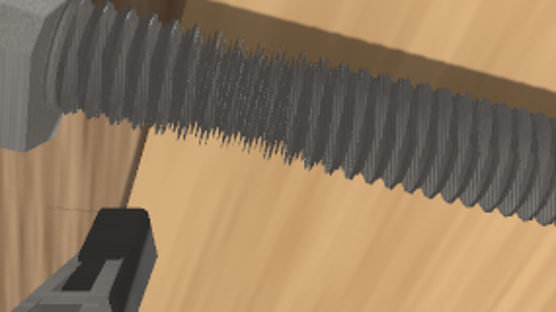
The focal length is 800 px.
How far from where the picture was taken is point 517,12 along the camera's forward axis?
137mm

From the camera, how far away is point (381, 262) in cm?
17.8

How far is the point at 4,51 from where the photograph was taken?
0.12 m

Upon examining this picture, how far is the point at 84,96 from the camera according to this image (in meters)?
0.13

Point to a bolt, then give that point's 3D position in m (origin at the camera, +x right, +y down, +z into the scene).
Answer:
(125, 67), at (-0.023, -0.014, 0.127)

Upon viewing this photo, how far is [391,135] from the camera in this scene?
0.13 m

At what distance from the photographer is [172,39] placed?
0.13 metres

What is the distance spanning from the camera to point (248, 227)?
0.575 ft
